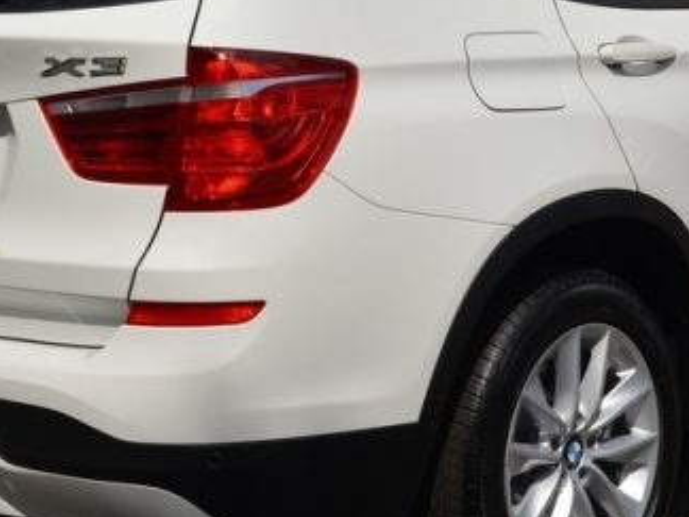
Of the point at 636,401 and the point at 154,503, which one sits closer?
the point at 154,503

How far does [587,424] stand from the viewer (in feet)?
14.3

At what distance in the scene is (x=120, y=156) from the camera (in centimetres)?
375

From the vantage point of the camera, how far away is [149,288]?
146 inches

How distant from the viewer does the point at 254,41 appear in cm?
372

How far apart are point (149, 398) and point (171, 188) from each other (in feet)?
1.30

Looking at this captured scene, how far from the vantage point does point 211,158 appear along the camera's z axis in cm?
369

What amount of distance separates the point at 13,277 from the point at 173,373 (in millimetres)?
395

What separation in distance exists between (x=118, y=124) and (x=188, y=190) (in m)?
0.20

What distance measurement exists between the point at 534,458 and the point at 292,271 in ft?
2.76

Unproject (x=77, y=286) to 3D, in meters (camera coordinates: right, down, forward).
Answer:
(-0.51, 0.05, 3.77)

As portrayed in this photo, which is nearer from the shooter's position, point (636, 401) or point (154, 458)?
point (154, 458)

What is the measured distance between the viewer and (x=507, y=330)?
4109mm

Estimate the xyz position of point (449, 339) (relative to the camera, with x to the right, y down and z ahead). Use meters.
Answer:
(0.21, 0.16, 3.97)

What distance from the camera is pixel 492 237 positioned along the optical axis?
13.2 feet

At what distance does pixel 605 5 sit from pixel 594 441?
979mm

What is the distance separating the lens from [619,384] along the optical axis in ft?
14.6

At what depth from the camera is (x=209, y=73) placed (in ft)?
12.1

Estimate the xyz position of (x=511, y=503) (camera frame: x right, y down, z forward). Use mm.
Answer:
(356, 519, 4220)

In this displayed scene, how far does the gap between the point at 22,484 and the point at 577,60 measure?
1482 mm

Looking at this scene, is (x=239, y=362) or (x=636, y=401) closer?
(x=239, y=362)
